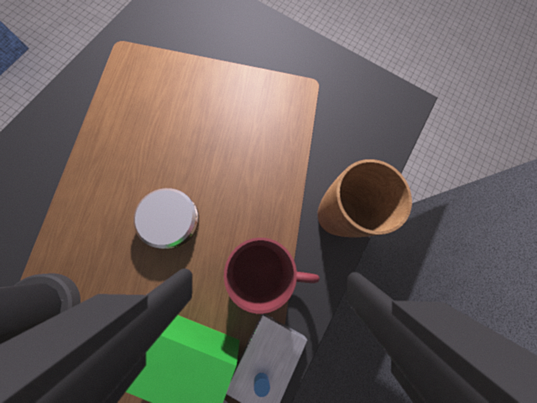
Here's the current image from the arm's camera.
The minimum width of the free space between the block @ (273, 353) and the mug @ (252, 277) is 1.9 cm.
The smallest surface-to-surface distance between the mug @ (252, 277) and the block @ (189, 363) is 5.6 cm.
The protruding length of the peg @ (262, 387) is 1.7 cm.
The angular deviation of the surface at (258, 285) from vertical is 90 deg.
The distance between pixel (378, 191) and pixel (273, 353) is 25.7 cm.
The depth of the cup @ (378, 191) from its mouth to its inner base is 12.1 cm.
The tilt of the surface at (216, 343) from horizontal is 90 deg.
